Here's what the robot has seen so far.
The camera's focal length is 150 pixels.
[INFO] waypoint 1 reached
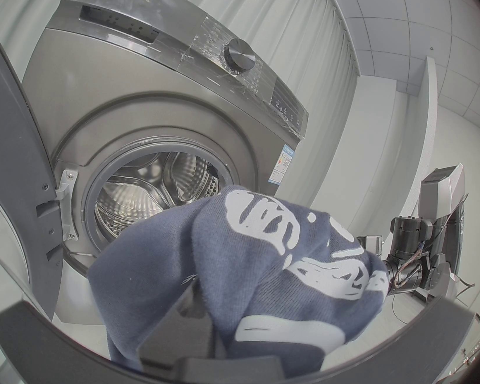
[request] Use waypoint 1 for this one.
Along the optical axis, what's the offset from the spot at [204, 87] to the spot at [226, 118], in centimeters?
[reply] 5.5
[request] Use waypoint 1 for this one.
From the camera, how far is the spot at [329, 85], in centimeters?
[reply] 135.6
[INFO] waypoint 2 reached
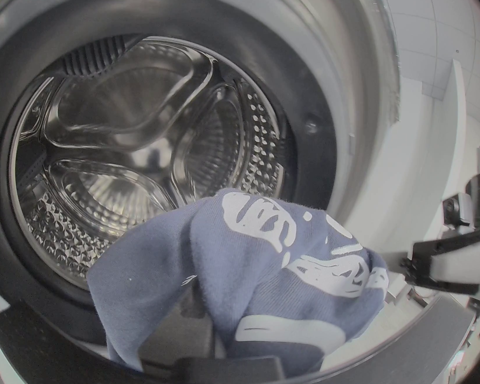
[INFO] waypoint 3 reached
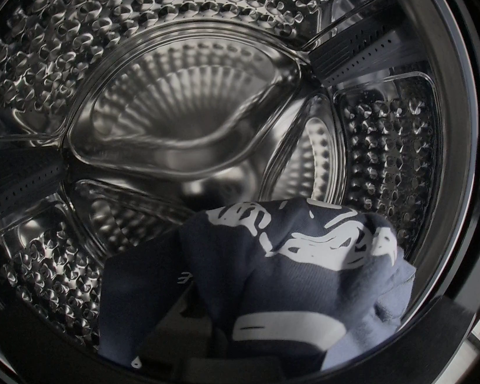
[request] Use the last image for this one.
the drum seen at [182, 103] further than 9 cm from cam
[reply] Yes
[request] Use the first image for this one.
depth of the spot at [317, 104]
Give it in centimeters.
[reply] 135.8
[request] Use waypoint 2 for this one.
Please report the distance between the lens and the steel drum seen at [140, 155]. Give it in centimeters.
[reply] 27.7
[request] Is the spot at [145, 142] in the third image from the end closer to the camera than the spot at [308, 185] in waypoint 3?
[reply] Yes
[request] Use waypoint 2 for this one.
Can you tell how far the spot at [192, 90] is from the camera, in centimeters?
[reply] 27.1
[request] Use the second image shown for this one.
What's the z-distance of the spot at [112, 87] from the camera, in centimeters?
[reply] 18.9
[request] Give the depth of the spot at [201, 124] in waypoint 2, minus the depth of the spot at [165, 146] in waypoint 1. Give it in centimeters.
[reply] 10.3
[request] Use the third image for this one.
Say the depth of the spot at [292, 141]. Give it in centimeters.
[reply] 22.3
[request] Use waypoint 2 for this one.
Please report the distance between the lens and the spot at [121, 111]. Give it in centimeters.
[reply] 21.6
